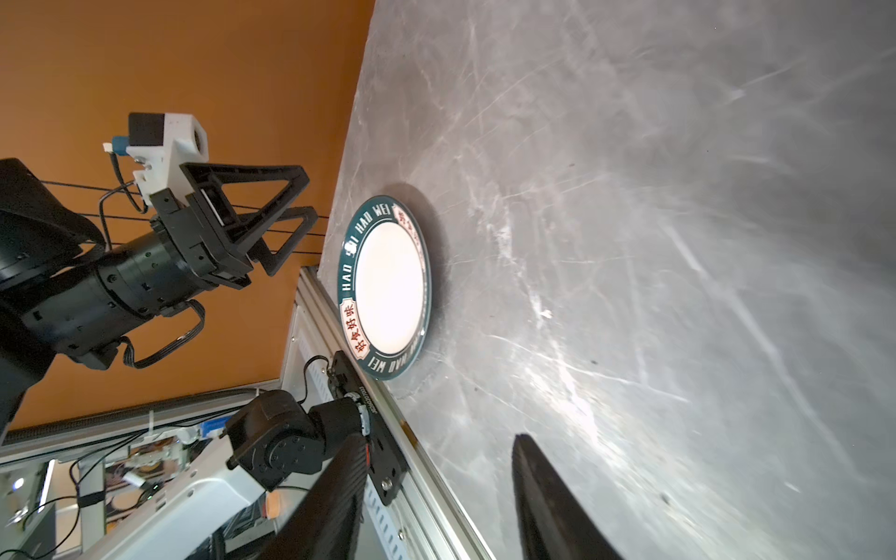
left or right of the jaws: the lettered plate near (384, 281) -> left
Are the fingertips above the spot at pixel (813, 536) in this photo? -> yes
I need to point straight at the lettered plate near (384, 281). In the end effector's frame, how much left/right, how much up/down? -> left 2.4 in; down 3.8 in
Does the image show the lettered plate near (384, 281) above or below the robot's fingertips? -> above
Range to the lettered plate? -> 15.3 in
